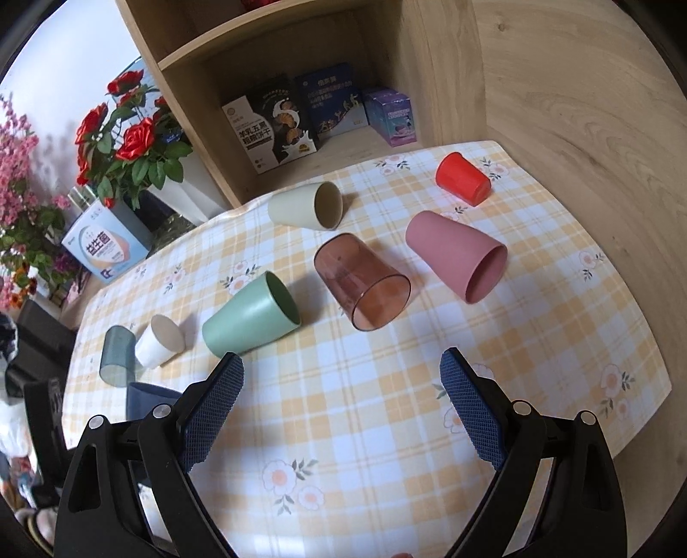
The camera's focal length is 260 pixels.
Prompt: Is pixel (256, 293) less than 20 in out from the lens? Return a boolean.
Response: True

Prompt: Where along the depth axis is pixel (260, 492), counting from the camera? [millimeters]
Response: 199 mm, roughly.

